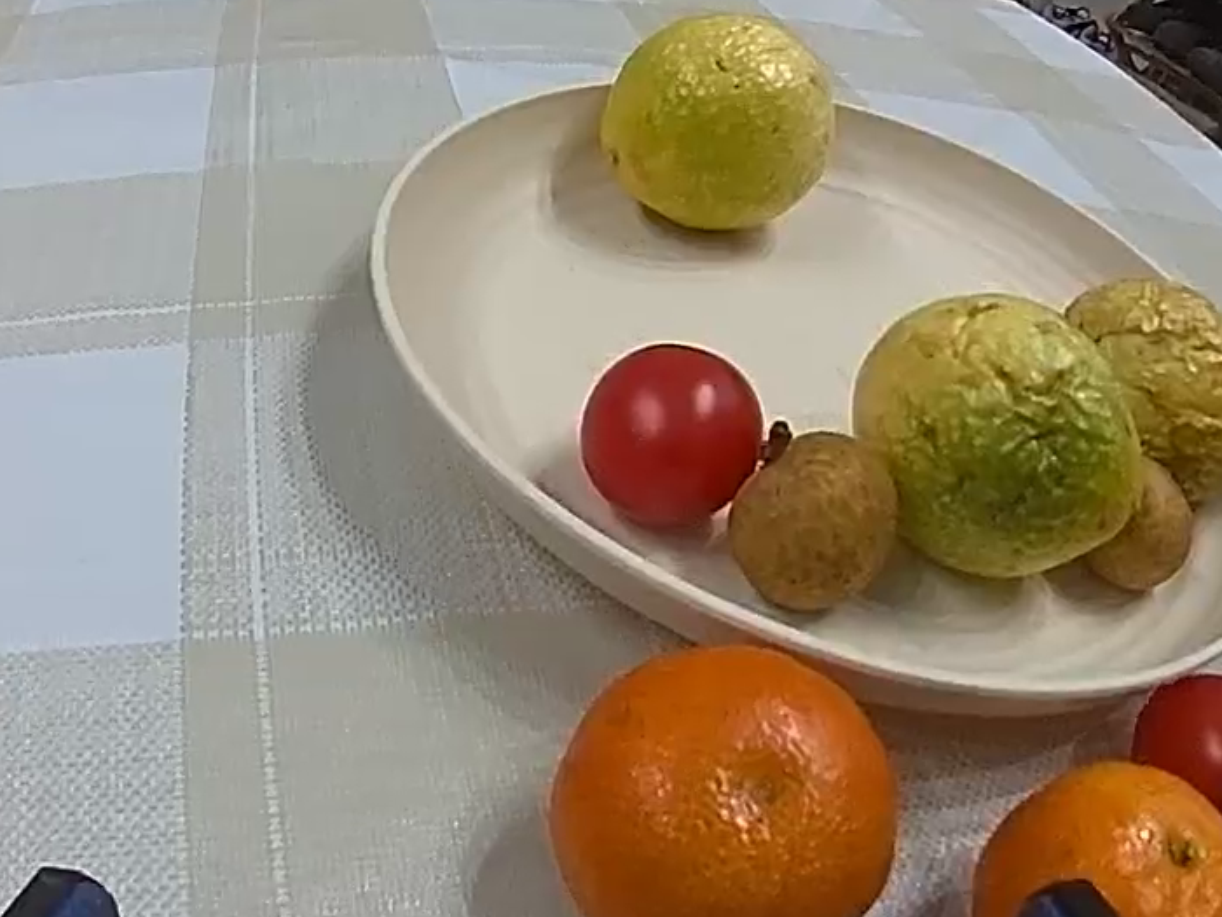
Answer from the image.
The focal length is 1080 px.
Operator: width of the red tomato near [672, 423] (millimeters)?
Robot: 32 mm
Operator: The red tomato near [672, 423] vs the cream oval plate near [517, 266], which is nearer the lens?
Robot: the red tomato
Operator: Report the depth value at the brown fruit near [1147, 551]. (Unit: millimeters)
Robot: 198 mm
